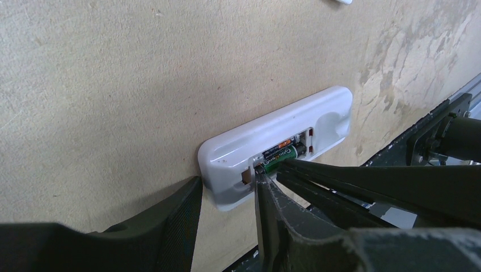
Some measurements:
- How far forward until the jaws are level with the dark battery at (292, 151)? A rough figure will do.
- It's 21 millimeters.
- What is the lateral distance, with direction, from the gripper tips to the dark battery at (292, 151)? A rough figure will do.
- Probably 41 millimeters right.
